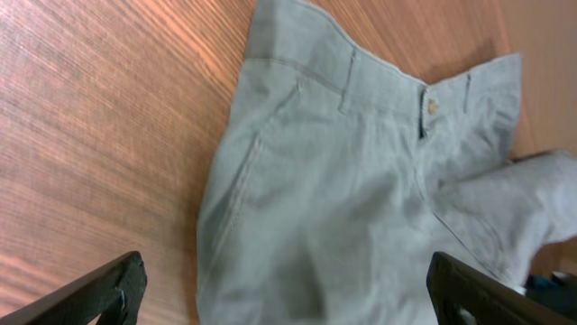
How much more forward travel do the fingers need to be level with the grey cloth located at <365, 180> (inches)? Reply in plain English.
Along the gripper's pointing direction, the grey cloth located at <365, 180> lies ahead of the fingertips by 6.0 inches.
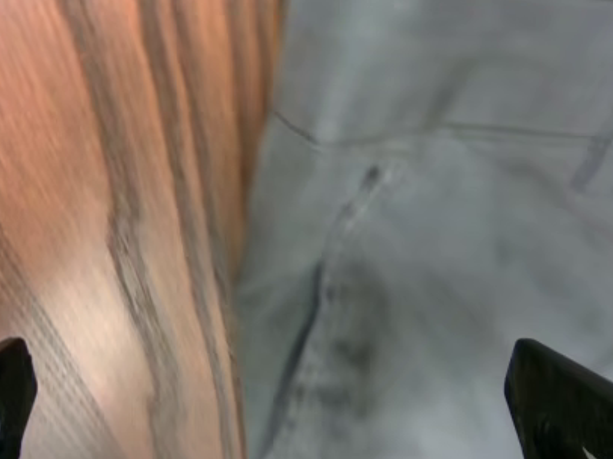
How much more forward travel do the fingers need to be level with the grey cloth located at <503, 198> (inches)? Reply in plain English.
Along the gripper's pointing direction, the grey cloth located at <503, 198> lies ahead of the fingertips by 2.3 inches.
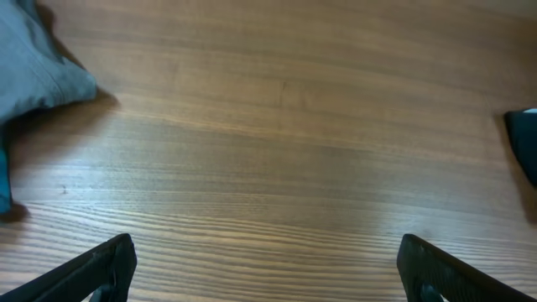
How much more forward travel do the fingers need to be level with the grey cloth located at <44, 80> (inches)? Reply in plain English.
Along the gripper's pointing direction, the grey cloth located at <44, 80> lies ahead of the fingertips by 9.0 inches.
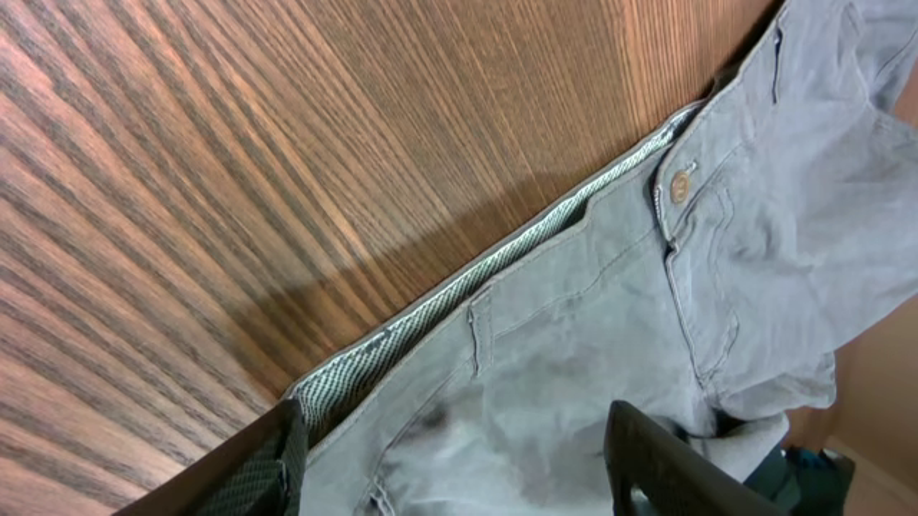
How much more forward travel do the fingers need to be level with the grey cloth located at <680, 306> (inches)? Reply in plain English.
Along the gripper's pointing direction, the grey cloth located at <680, 306> lies ahead of the fingertips by 5.9 inches.
